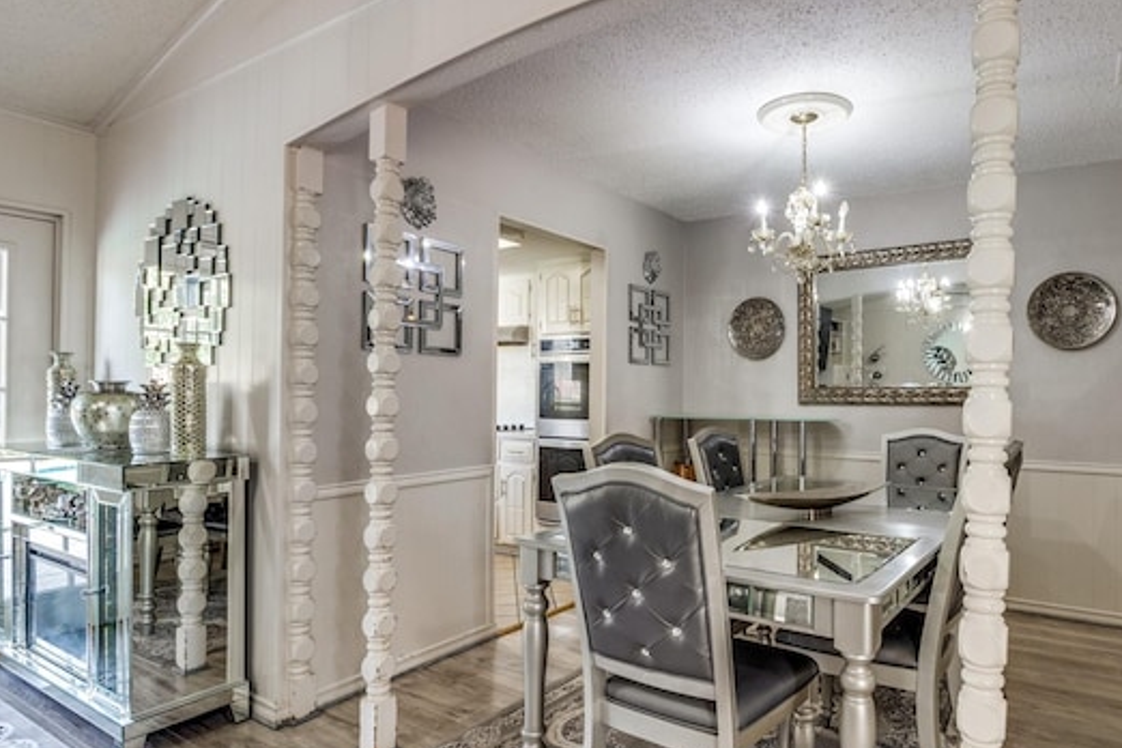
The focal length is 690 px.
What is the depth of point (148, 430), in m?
2.639
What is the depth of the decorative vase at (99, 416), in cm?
286.7
